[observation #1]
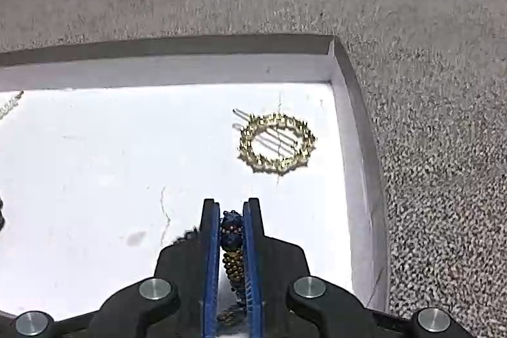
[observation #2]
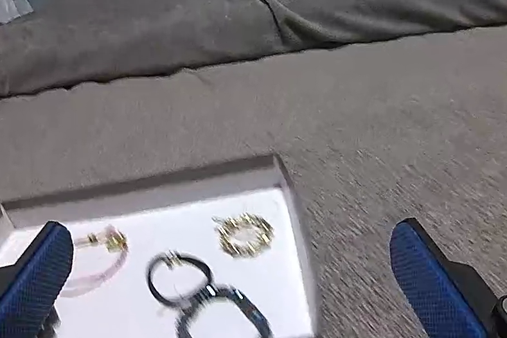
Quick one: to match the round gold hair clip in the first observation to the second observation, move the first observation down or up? Down
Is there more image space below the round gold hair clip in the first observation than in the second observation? Yes
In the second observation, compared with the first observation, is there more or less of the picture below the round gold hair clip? Less
